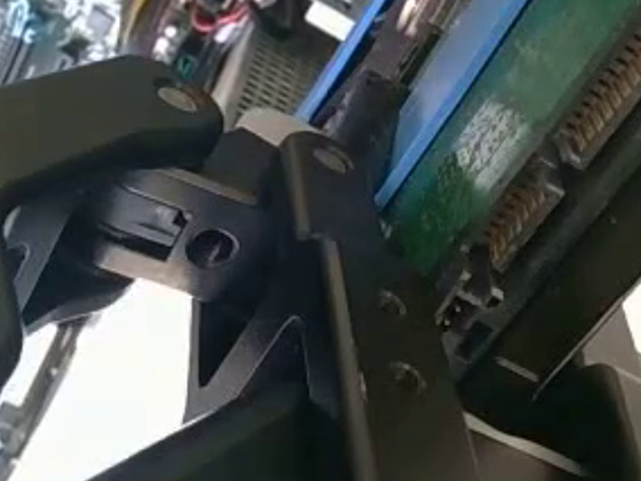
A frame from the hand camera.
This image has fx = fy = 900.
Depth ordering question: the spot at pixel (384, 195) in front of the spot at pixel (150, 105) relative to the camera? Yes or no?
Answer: No.
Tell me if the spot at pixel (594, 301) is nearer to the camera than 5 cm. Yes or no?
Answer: No.
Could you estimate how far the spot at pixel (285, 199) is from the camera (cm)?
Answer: 10.9
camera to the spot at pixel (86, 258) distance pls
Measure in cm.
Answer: 10.8
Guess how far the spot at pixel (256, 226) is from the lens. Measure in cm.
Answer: 11.2
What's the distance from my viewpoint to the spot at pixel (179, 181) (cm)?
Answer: 10.7
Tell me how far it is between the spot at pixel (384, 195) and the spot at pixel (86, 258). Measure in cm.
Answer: 4.5
